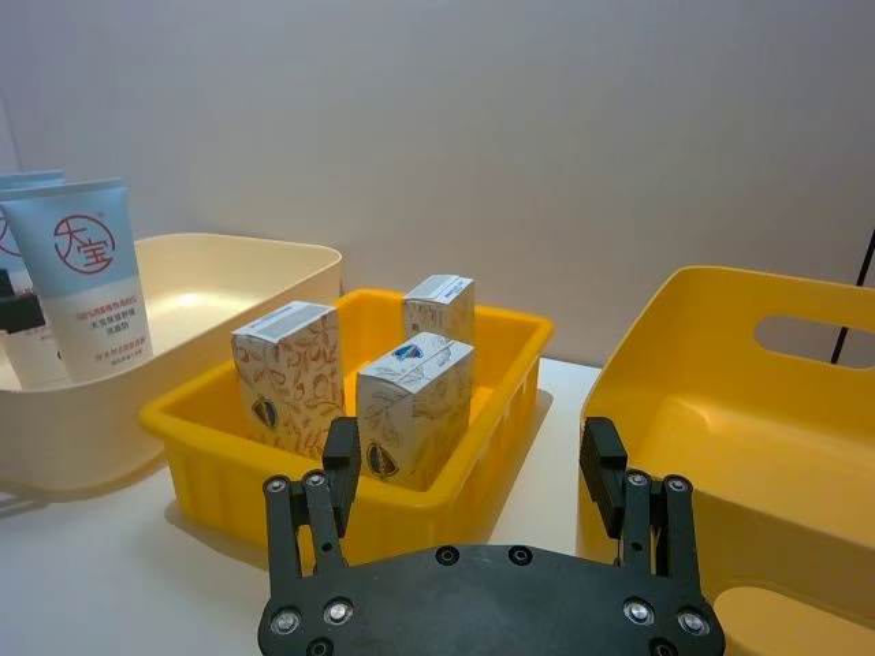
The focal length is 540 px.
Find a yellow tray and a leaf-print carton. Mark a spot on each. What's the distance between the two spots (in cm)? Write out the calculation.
Yellow tray: pixel (220, 468), depth ≈ 26.9 cm
Leaf-print carton: pixel (287, 351), depth ≈ 30.7 cm
Gap across the image ≈ 6.1 cm
Depth gap = 30.7 − 26.9 = 3.8 cm
Total distance = √(gap across the image² + depth gap²) = √(6.1² + 3.8²) = 7.2 cm
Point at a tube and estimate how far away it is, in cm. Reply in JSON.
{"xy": [71, 228], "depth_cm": 33.4}
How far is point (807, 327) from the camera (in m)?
0.433
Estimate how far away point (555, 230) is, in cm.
48.4
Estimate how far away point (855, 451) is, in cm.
38.1
